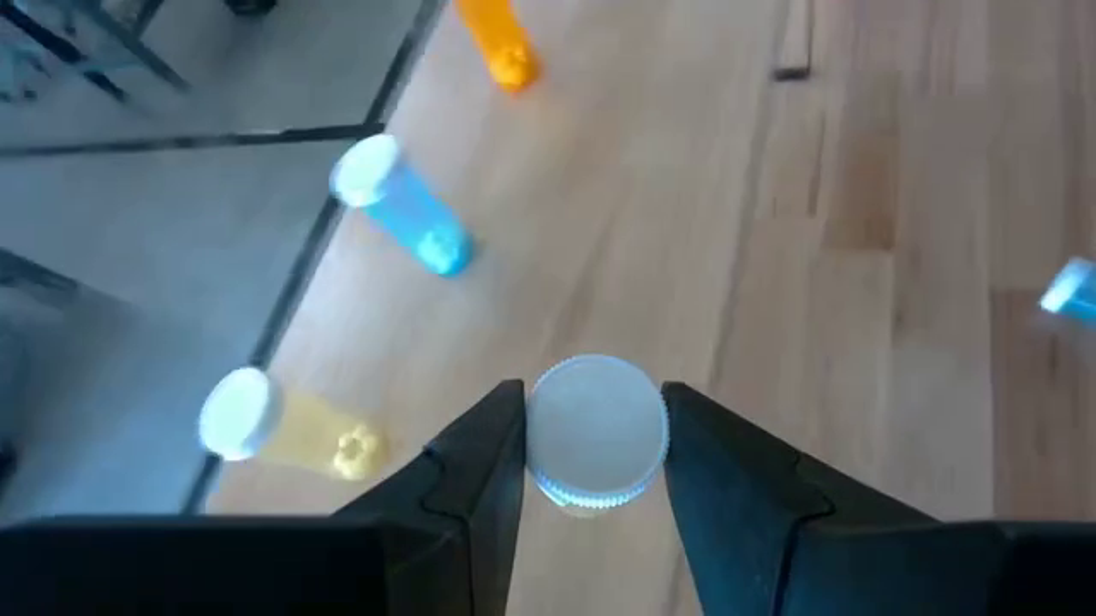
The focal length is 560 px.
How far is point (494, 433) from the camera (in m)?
0.080
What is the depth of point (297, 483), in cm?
22.3
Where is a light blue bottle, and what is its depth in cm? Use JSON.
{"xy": [379, 187], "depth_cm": 19.1}
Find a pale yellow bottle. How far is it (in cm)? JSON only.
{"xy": [264, 421], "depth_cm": 16.2}
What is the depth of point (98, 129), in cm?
279.2
